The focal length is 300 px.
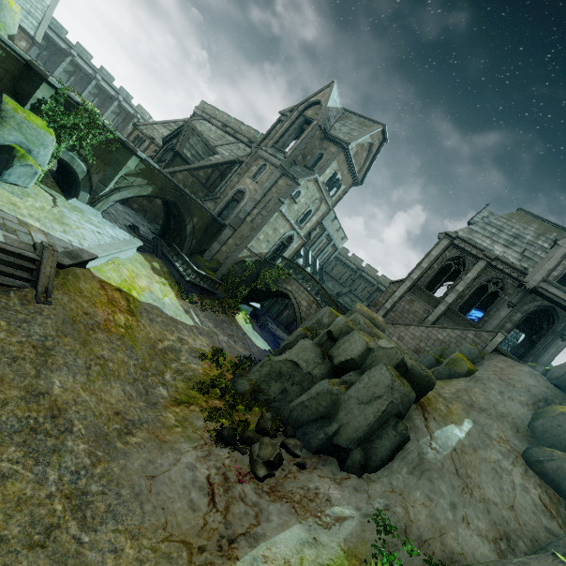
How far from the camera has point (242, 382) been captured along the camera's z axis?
1496cm

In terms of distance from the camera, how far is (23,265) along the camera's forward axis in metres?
9.96

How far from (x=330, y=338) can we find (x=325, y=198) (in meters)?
19.1

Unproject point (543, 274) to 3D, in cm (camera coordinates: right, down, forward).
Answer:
(1911, -68, 2232)

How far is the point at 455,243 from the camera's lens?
26240 mm

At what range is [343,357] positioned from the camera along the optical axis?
541 inches

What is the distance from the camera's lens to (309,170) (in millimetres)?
29060

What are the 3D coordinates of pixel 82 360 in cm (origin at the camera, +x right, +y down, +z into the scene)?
(-641, 247, 951)

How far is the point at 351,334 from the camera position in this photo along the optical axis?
572 inches

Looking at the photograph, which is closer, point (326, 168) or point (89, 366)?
point (89, 366)

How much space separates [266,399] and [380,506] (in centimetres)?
653

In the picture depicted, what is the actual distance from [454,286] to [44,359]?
2739 cm

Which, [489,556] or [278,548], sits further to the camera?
[489,556]

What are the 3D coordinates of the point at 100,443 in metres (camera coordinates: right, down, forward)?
(-4.89, 4.30, 7.97)

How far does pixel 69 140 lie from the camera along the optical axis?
53.0 feet

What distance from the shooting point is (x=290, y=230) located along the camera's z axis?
3040 cm

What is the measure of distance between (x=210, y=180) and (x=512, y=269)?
29.5 metres

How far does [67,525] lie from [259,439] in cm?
600

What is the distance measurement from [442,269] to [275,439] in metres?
27.0

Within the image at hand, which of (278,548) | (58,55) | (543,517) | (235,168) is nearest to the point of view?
(278,548)

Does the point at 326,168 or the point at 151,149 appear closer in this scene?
the point at 326,168

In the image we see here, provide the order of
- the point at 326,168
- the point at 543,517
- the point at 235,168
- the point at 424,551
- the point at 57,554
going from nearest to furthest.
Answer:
1. the point at 57,554
2. the point at 424,551
3. the point at 543,517
4. the point at 326,168
5. the point at 235,168

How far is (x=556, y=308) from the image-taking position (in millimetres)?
22469
